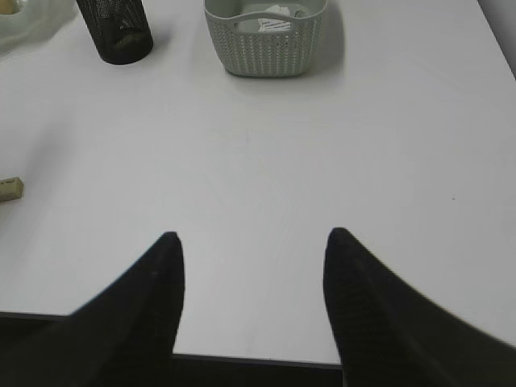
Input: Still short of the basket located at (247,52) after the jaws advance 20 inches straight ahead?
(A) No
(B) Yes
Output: A
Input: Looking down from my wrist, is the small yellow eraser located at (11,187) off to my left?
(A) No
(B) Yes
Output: B
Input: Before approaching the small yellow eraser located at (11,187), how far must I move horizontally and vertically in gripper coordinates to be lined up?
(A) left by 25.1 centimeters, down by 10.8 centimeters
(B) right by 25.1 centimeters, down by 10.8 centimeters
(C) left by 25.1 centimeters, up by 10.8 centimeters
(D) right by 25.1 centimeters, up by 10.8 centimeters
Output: A
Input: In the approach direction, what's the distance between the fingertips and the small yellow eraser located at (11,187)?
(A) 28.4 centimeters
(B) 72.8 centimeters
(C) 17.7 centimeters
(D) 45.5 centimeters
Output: A
